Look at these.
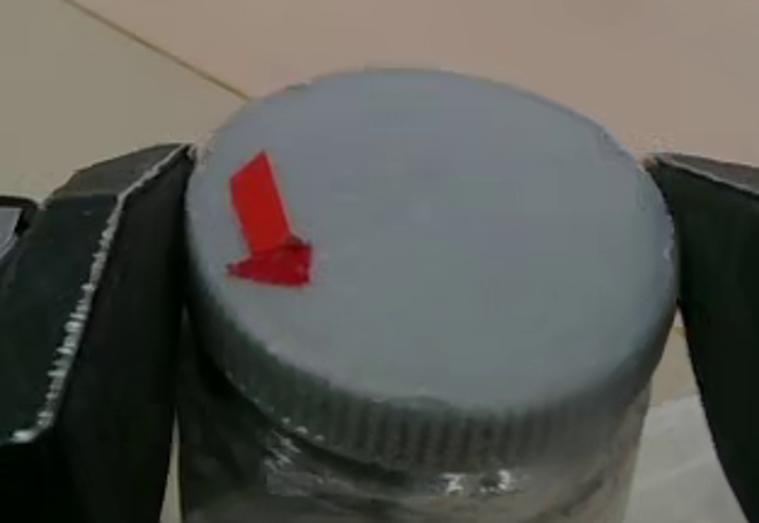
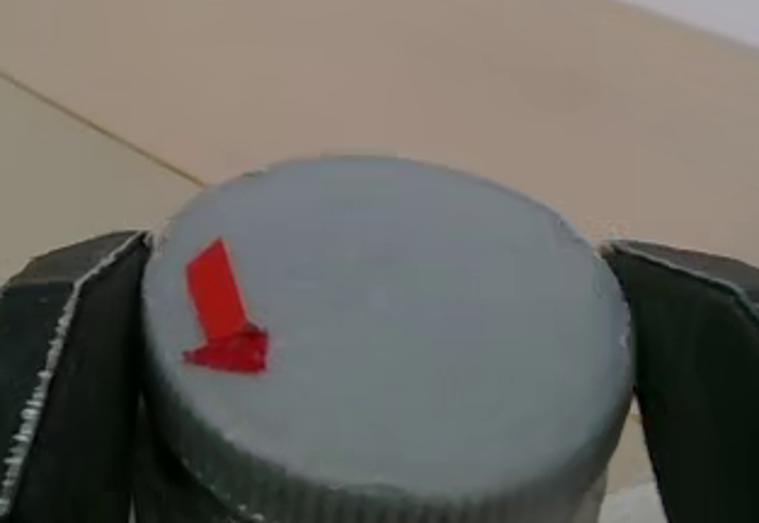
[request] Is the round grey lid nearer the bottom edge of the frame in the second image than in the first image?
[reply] yes
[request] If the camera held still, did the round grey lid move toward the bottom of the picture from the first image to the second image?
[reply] yes
